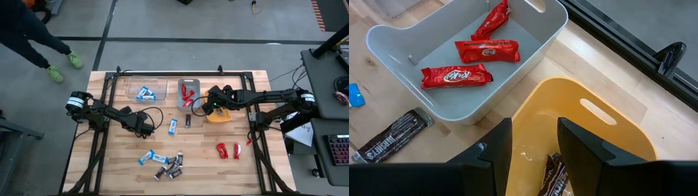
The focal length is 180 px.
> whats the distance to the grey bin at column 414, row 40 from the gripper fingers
206 mm.
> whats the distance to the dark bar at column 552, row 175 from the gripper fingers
124 mm.
